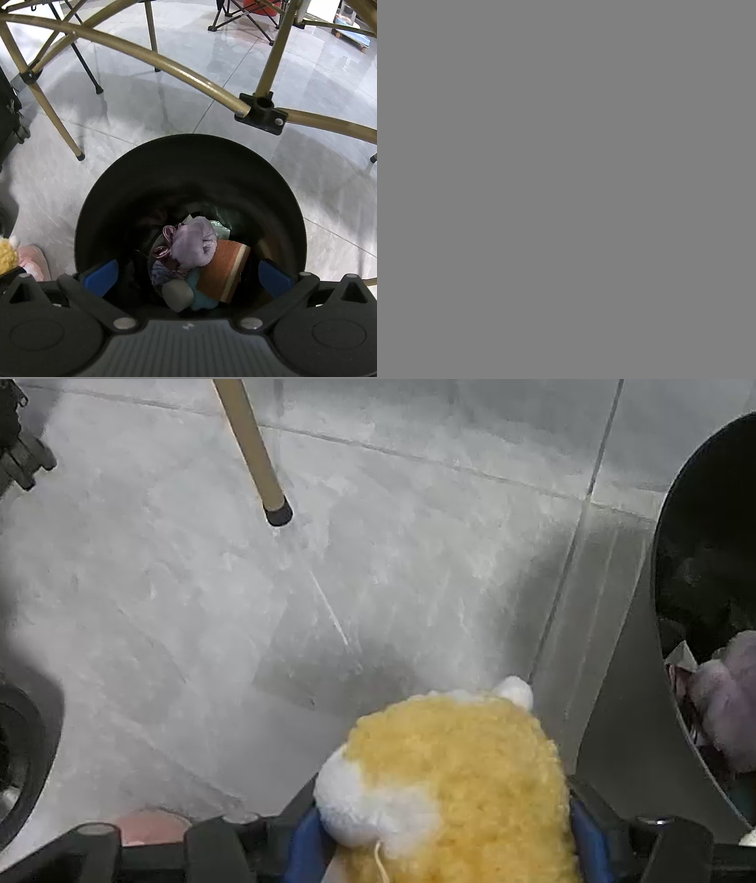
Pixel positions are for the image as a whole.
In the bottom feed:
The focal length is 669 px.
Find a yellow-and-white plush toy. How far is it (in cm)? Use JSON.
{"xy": [455, 825], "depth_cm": 11.6}
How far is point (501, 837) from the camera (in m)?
0.115
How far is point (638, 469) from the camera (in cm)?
57.3
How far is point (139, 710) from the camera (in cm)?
50.0
